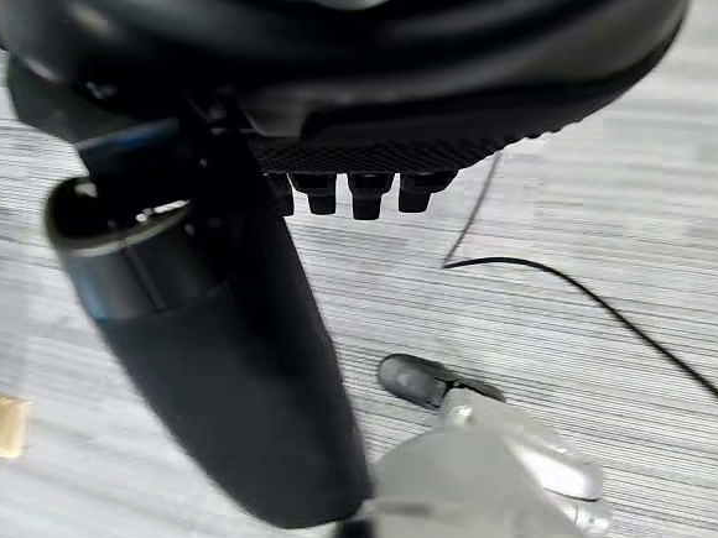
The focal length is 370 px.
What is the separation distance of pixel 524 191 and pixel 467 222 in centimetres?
10.0

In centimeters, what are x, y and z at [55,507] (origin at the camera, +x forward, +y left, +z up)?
(67.1, 58.8, -46.2)

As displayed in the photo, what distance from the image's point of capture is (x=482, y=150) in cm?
7.8

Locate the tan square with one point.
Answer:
[1,426]

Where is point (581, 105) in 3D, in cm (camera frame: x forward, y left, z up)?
(6.6, -3.7, 2.8)

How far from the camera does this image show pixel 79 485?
2.196 ft

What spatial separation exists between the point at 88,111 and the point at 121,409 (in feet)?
2.64

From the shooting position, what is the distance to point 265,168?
82mm

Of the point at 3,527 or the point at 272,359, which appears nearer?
the point at 272,359

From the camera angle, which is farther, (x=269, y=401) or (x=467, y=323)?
(x=467, y=323)

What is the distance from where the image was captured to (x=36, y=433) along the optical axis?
2.322 ft

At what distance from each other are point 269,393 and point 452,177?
76 mm

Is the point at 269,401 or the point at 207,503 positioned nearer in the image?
the point at 269,401

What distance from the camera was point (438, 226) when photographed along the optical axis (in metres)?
0.63

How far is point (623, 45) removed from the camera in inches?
2.28

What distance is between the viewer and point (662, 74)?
0.61 m

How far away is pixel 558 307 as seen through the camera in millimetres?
585

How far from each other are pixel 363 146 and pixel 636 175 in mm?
680
